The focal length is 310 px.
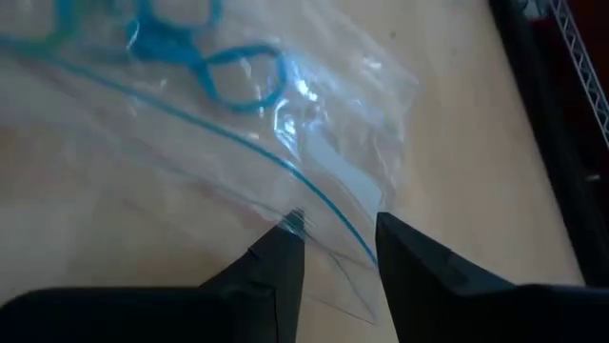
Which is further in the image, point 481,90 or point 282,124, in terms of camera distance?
point 481,90

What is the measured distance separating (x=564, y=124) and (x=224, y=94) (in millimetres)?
311

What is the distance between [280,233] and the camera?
8.6 centimetres

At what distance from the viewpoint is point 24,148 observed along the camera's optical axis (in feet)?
0.330

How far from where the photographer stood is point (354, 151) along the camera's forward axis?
0.560 feet

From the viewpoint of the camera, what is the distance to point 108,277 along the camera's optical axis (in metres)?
0.101

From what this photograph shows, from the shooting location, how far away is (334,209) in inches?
6.03

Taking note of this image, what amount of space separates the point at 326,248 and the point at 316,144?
5.2 cm

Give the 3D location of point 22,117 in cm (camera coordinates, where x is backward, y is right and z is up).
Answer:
(-10.3, -9.6, 1.8)

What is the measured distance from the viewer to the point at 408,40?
230 millimetres

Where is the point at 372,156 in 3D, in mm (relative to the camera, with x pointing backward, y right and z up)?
(-177, 37, 9)

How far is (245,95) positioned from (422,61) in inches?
5.93

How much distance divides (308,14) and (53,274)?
175 millimetres

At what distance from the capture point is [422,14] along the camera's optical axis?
252mm

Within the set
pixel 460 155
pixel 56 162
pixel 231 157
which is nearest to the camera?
pixel 56 162

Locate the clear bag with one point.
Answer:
[314,124]

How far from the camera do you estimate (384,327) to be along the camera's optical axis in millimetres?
147

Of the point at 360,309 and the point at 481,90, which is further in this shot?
the point at 481,90
